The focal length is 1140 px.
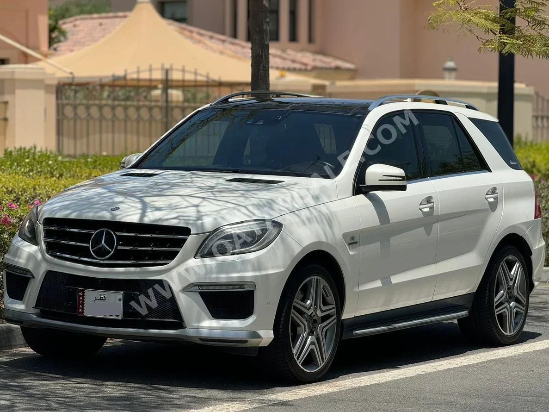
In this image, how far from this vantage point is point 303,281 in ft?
23.1

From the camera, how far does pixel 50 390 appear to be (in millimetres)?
6990

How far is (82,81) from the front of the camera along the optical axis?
25.2 meters

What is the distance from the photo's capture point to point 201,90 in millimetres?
31036

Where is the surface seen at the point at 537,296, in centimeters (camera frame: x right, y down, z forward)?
(274, 94, 1192)

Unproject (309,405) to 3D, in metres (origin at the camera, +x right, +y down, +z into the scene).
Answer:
(0.20, 1.16, 6.66)

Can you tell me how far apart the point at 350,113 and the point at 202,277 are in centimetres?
205

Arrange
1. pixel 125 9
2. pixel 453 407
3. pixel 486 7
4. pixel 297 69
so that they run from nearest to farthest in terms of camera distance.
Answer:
1. pixel 453 407
2. pixel 486 7
3. pixel 297 69
4. pixel 125 9

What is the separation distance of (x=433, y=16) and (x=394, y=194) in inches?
126

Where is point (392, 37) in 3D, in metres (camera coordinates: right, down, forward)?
(4.36, -6.21, 42.10)

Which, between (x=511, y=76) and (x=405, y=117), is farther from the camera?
(x=511, y=76)

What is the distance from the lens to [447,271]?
8290 mm

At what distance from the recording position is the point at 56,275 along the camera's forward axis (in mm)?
7106

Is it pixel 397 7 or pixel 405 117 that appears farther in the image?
pixel 397 7

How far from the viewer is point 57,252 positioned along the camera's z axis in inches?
282

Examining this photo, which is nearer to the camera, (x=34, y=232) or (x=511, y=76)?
(x=34, y=232)

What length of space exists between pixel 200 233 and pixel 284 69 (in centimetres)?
3230

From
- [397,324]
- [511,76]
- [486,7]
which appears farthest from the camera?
[511,76]

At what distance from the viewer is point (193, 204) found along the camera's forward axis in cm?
696

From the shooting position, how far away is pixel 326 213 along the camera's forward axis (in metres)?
7.27

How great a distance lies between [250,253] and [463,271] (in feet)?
7.55

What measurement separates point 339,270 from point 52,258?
1.82m

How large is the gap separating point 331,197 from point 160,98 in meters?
18.7
